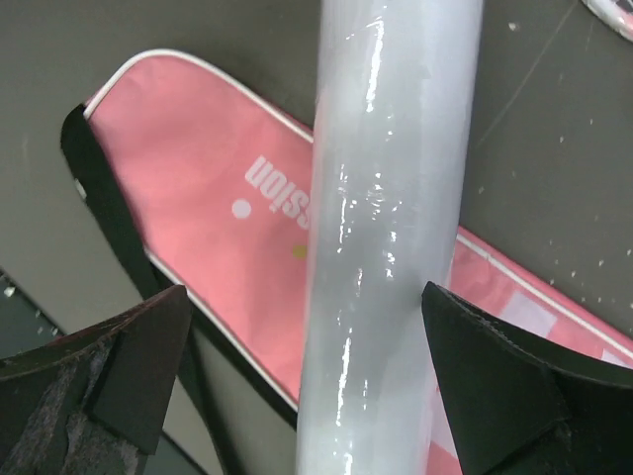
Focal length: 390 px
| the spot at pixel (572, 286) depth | 213 millimetres |
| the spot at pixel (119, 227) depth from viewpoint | 217 millimetres |
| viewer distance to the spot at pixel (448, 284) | 171 millimetres |
